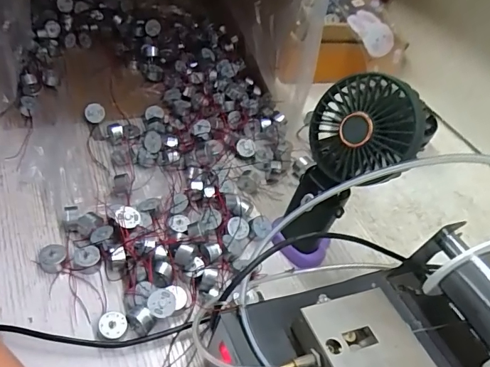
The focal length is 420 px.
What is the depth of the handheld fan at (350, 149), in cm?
38.2
